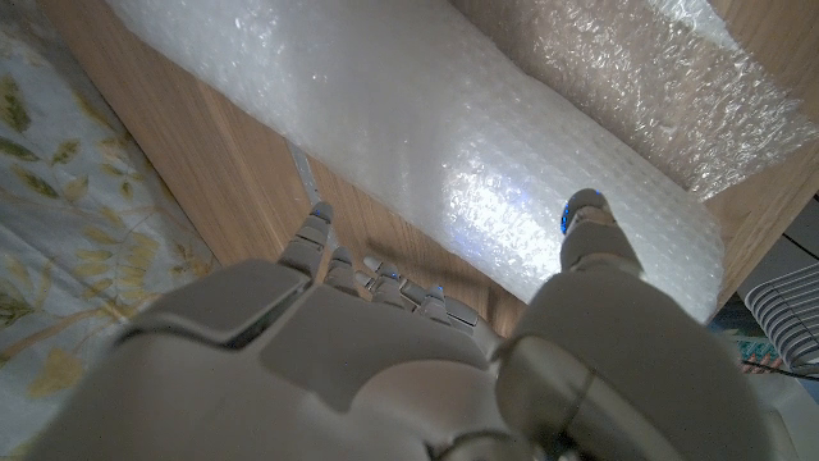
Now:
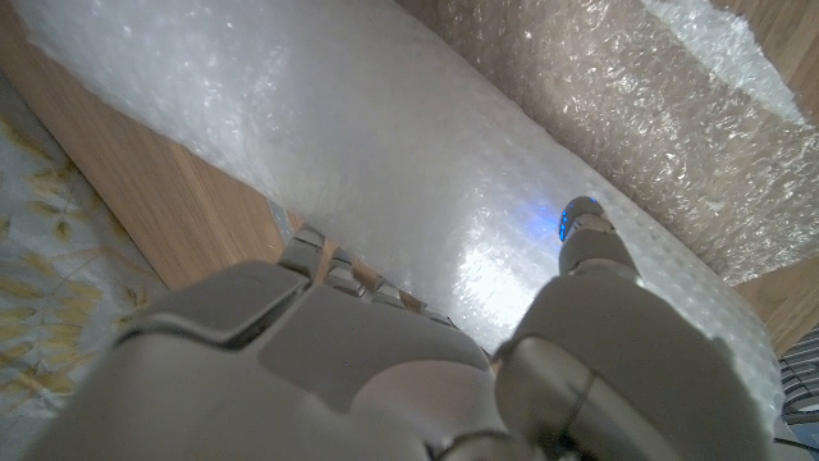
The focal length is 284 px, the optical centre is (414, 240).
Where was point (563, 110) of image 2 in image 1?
[533, 50]
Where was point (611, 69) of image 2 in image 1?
[570, 11]
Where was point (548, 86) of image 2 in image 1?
[519, 29]
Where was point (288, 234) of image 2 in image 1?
[311, 187]
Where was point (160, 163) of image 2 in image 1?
[201, 127]
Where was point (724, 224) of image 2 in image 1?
[678, 147]
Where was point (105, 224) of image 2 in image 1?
[157, 186]
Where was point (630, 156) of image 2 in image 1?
[592, 88]
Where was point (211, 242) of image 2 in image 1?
[245, 199]
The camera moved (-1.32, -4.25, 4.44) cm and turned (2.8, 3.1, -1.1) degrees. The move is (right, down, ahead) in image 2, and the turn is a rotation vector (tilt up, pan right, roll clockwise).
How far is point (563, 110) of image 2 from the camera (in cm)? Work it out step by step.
Match in image 1: (533, 50)
Lens distortion: small, but non-square pixels can throw off triangulation
Estimated depth ≈ 17.4 cm
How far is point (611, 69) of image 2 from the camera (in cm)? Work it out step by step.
Match in image 1: (570, 11)
Lens distortion: small, but non-square pixels can throw off triangulation
Estimated depth ≈ 15.9 cm
